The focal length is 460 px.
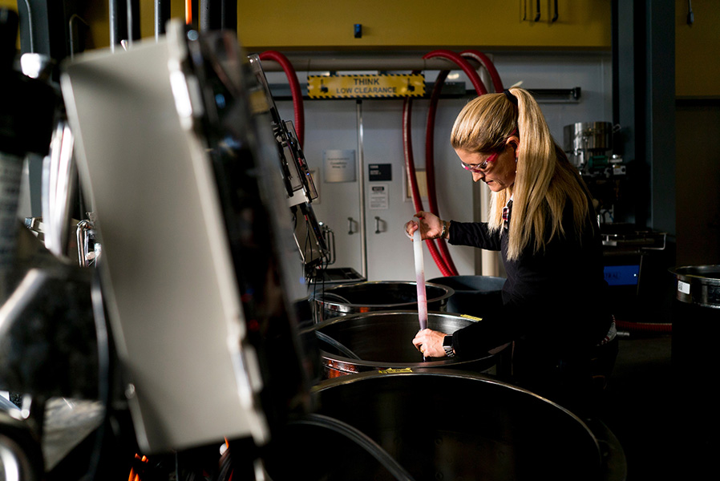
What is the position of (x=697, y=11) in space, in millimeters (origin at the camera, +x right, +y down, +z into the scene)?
(3154, -2136, 4324)

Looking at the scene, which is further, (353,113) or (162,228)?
(353,113)

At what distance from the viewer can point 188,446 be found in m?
0.31

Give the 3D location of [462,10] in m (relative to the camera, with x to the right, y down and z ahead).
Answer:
(0.87, -1.97, 3.95)

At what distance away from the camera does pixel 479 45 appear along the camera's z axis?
4000 millimetres

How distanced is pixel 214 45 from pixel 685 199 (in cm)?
564

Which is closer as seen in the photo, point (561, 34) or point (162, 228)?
point (162, 228)

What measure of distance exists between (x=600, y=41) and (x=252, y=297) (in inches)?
188

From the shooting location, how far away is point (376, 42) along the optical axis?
3910mm

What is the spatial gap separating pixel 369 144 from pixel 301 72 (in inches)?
33.1

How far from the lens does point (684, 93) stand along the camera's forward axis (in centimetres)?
443

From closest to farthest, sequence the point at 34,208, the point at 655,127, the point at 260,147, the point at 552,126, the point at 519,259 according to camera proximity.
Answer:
1. the point at 260,147
2. the point at 519,259
3. the point at 34,208
4. the point at 655,127
5. the point at 552,126

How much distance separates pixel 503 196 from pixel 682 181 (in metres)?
4.32

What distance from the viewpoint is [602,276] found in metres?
1.28

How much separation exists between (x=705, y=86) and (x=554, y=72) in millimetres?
1518

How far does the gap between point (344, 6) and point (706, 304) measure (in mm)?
3316

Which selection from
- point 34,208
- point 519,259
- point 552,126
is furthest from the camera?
point 552,126

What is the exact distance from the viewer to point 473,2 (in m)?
3.96

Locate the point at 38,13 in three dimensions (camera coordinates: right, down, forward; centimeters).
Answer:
(-183, -129, 264)

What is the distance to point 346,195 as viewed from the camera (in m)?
4.08

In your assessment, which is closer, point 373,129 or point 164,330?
point 164,330

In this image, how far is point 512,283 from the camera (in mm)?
1321

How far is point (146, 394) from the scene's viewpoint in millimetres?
298
